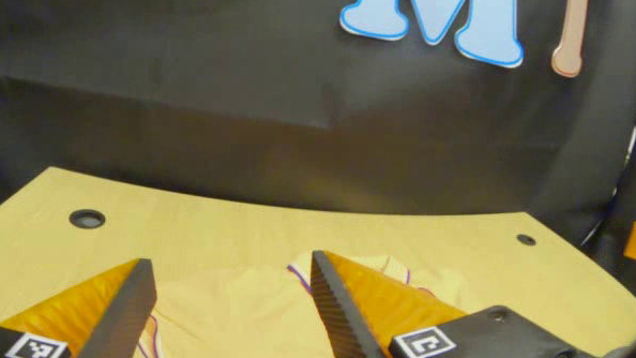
distance camera to the spot at pixel (8, 105)	47cm.
the spot at pixel (270, 168) depth value	63cm.
more distant of the spot at pixel (236, 306) / the spot at pixel (374, 73)	The spot at pixel (374, 73).
the spot at pixel (236, 306) → the spot at pixel (374, 73) length	48cm.
the spot at pixel (270, 168) to the spot at pixel (90, 44) straight line	43cm.
